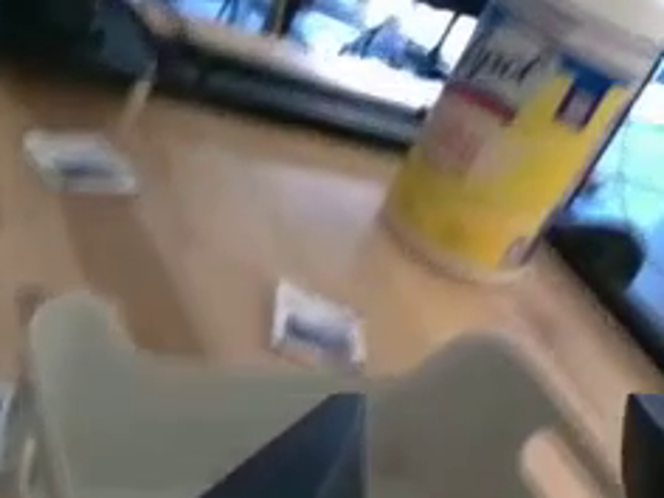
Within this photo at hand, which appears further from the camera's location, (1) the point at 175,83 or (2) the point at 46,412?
(1) the point at 175,83

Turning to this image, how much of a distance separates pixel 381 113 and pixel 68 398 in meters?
0.503

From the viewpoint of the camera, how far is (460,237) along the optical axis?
0.570m

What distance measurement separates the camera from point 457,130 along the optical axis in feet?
1.827

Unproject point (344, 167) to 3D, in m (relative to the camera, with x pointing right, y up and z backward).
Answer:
(0.011, 0.058, -0.661)

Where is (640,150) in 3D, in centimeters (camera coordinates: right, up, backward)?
(164.6, 52.4, -473.8)

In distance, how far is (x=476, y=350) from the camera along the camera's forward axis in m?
0.359

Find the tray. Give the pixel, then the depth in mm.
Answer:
(434,465), 379 mm

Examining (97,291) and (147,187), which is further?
(147,187)

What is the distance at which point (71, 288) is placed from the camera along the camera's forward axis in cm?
41.3

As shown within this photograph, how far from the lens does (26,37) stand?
55.7cm

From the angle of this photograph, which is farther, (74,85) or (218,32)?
(218,32)

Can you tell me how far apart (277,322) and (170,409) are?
15.3 cm

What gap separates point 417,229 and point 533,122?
10.2 cm

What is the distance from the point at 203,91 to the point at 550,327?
284mm

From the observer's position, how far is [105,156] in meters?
0.524

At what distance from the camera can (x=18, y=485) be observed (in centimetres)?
24.7

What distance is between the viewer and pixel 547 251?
2.283 feet
